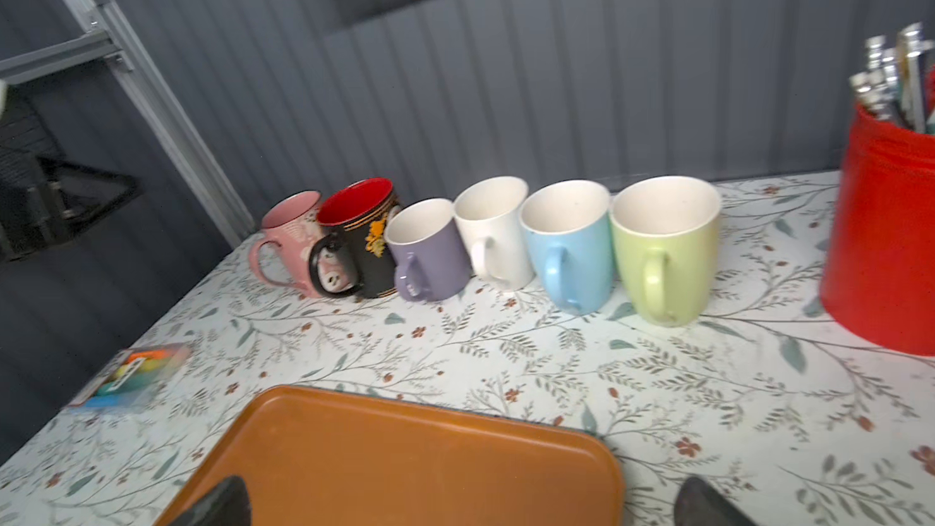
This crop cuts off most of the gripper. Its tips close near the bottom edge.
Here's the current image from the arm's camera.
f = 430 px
Query: Need to align with the orange tray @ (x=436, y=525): what's my horizontal and vertical correction?
A: left by 17 mm and down by 212 mm
B: left by 17 mm and up by 212 mm
Result: A
Query: Along the tool's pointing axis, how far past the tip is the lilac mug @ (x=424, y=240)?
A: 179 mm
B: 354 mm
C: 91 mm
Result: B
Query: Along the gripper's forward direction, how far do the fingertips have left to the glossy dark mug @ (x=343, y=224)?
A: 395 mm
B: 129 mm
C: 188 mm
D: 272 mm
Result: A
Query: Could you work out how far sideways the hand must move to line up with the lilac mug @ (x=424, y=240)?
A: right by 38 mm
B: left by 38 mm
Result: B
Query: In this wrist-cam shot, is the glossy dark mug @ (x=343, y=224) right of the fingers?
A: No
B: Yes
Result: A
